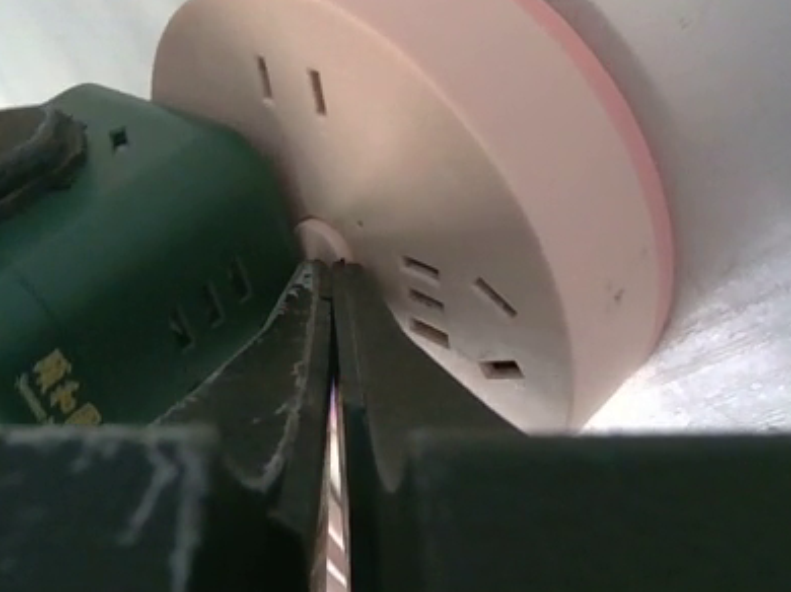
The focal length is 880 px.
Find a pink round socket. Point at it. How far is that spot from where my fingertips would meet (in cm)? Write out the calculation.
Where the fingertips would meet: pixel (340, 277), depth ≈ 14.9 cm
Pink round socket: pixel (398, 71), depth ≈ 11.4 cm
Forward = object depth - fingertip depth = 11.4 - 14.9 = -3.5 cm
Right of the fingertips ≈ 0.8 cm
Down from the fingertips ≈ -3.1 cm
Straight-line distance = √(forward² + right² + down²) = √((-3.5)² + 0.8² + (-3.1)²) = 4.7 cm
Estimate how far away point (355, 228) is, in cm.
13.5
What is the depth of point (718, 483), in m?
0.03
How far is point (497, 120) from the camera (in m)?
0.11
